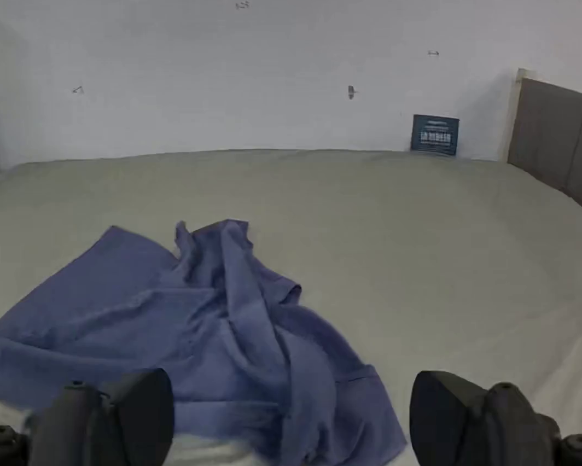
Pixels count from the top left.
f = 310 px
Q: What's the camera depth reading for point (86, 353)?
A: around 30.0 cm
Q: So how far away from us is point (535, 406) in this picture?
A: around 23.4 cm
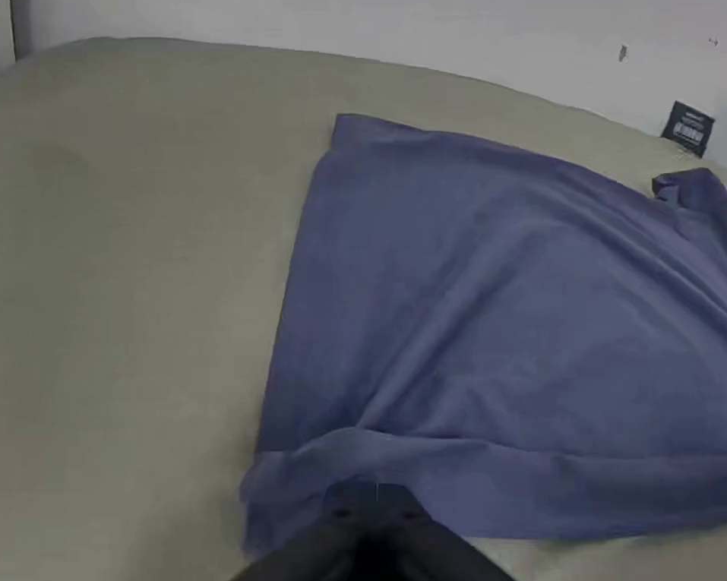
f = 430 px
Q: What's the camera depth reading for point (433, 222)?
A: around 34.5 cm
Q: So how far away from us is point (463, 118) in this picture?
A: around 62.3 cm
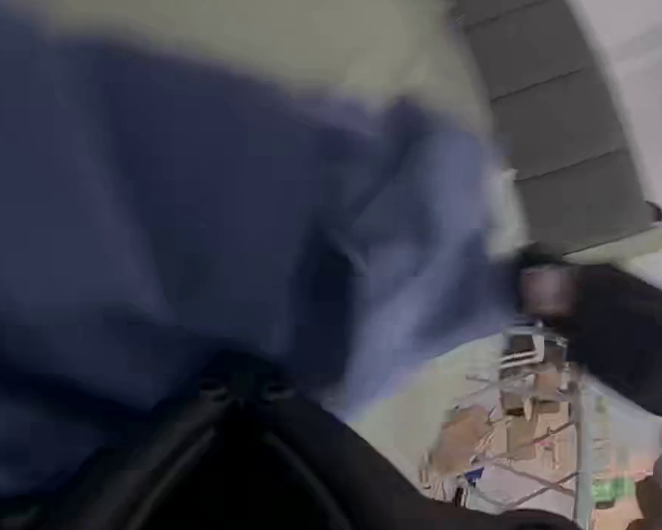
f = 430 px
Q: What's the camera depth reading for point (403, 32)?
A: around 42.3 cm
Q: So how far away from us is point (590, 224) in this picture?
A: around 73.2 cm
